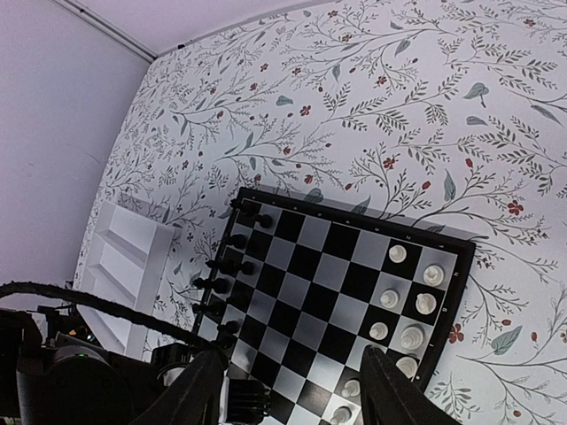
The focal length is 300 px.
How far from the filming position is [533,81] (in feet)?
0.75

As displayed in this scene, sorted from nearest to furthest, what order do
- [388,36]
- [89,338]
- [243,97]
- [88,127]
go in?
1. [388,36]
2. [243,97]
3. [89,338]
4. [88,127]

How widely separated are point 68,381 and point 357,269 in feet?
0.81

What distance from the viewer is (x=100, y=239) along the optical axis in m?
0.60

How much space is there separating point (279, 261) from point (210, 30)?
59.4 cm

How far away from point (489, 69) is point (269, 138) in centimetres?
29.6

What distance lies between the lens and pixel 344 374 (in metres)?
0.25

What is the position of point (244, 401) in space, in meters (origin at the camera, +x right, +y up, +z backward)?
(-0.029, -0.135, -0.183)

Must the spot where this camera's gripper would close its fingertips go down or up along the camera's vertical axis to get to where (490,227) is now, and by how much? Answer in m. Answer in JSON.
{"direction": "up", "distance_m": 0.037}

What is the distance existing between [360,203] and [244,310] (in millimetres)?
176

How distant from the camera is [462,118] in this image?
0.883ft

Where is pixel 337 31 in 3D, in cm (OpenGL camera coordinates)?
(8.0, 26.9, -39.6)

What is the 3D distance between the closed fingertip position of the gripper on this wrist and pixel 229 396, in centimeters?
12.6

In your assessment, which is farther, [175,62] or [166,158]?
[175,62]

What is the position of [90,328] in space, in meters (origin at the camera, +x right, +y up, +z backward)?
(-0.392, -0.239, -0.493)

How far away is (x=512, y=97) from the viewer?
0.24 metres

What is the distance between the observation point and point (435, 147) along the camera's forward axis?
0.915 feet

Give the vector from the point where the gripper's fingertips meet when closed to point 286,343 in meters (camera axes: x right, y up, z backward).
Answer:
(0.001, -0.084, -0.199)

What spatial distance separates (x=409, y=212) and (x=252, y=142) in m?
0.24

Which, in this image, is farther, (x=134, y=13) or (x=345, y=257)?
(x=134, y=13)

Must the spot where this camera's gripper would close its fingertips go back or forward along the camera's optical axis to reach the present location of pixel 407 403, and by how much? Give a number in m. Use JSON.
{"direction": "back", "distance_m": 0.034}

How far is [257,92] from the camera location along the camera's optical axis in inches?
17.70

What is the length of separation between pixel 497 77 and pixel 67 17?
97.3cm

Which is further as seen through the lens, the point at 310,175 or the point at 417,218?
the point at 310,175

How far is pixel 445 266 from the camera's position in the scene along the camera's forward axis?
231 mm

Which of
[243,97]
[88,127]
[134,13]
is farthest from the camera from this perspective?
[88,127]

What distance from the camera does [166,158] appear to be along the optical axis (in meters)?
0.55
